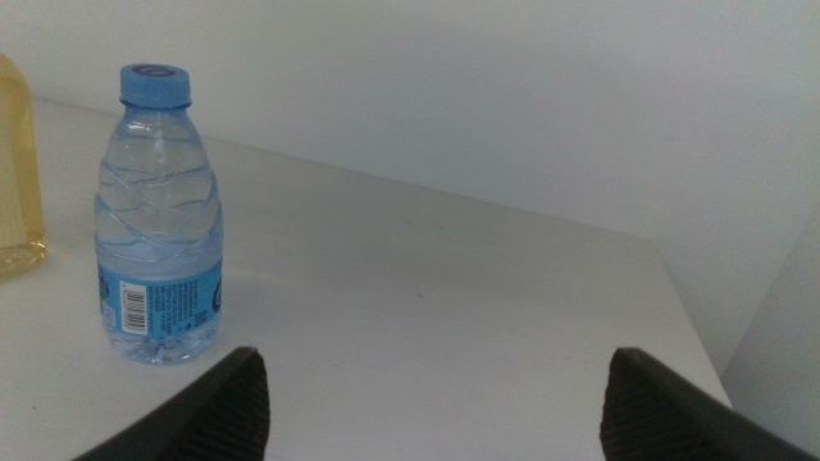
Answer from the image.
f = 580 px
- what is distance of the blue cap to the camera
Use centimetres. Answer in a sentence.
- The camera depth at the blue cap is 28.2 centimeters.
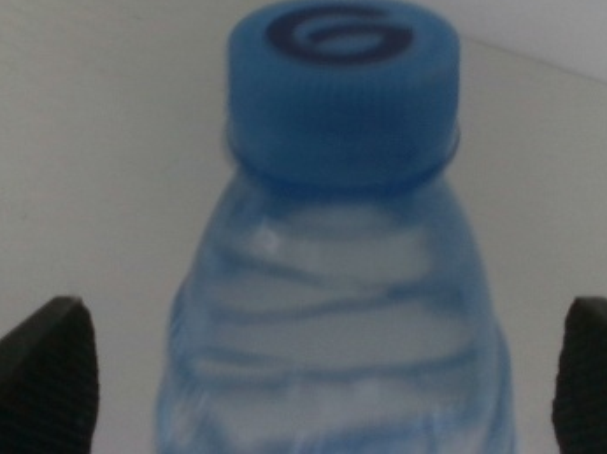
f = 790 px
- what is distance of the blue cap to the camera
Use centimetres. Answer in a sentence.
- The camera depth at the blue cap is 45.0 centimeters.
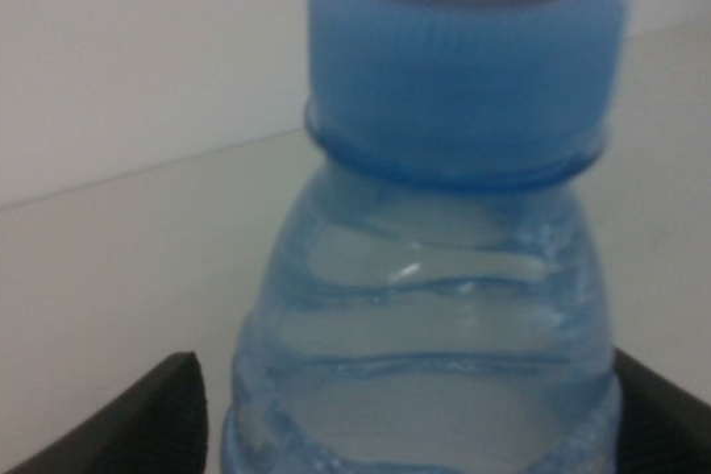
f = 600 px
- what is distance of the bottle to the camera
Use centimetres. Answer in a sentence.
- The camera depth at the bottle is 25.4 centimeters.
